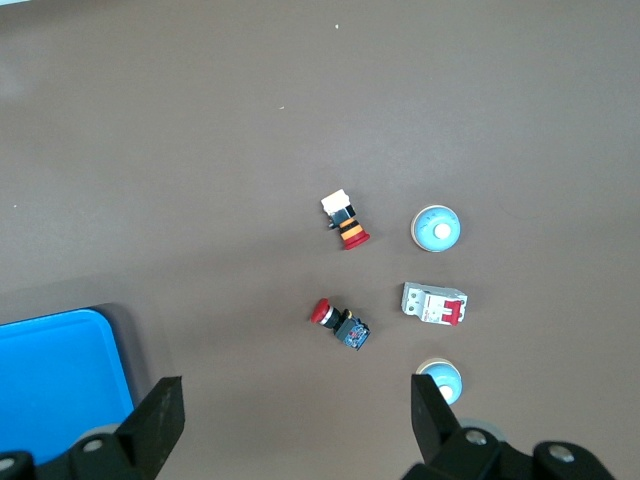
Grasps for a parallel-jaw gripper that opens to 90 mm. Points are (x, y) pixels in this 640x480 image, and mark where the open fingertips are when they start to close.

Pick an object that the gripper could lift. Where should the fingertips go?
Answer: [[327, 228], [361, 209]]

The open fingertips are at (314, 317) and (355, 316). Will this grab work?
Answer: No

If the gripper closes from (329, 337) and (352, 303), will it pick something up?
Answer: Yes

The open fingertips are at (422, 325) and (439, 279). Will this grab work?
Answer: Yes

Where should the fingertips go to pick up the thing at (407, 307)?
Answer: [[431, 324], [438, 282]]

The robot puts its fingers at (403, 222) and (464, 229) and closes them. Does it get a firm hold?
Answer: Yes

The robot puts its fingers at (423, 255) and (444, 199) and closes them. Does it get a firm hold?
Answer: Yes

